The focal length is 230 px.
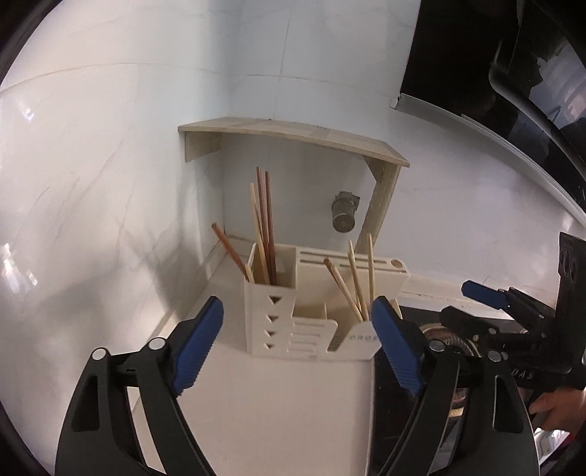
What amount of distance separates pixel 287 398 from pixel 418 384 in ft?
0.882

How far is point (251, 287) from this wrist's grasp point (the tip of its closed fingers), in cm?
9.0

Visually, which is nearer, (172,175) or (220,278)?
(172,175)

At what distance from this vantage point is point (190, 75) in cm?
19.8

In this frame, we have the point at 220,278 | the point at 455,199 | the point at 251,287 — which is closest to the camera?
the point at 251,287

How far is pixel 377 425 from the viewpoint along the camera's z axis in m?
0.225

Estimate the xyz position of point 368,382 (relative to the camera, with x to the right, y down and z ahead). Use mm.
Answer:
(112, 215, 288)

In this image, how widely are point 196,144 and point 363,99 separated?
255mm

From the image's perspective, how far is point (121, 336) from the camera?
7.29 inches

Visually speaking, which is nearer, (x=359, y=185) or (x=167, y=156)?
(x=167, y=156)

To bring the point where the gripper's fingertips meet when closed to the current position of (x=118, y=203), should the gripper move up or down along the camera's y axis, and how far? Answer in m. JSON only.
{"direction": "up", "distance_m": 0.073}

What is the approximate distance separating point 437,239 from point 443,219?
0.146 feet

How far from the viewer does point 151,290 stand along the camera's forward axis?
243 mm

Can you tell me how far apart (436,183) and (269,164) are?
297mm

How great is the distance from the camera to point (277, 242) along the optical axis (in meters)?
0.460

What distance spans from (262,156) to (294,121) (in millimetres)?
83

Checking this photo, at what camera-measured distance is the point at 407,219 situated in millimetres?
381

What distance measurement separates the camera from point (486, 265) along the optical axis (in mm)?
395

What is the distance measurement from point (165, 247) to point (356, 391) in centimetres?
33.9

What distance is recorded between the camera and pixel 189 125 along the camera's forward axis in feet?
0.740

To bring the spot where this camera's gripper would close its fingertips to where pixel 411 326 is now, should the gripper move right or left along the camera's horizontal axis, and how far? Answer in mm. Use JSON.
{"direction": "right", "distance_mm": 47}

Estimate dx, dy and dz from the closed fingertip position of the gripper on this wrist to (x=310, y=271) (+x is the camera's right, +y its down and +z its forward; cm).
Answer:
(1.6, -0.4, 11.1)

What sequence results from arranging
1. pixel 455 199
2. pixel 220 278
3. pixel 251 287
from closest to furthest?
pixel 251 287
pixel 455 199
pixel 220 278

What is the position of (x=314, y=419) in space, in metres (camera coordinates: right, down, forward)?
(0.025, 0.238, 0.235)

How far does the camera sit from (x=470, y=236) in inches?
14.48

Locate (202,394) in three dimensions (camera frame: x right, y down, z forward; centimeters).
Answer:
(-12.9, 20.8, 24.0)

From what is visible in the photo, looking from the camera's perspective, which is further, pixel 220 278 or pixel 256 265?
pixel 220 278
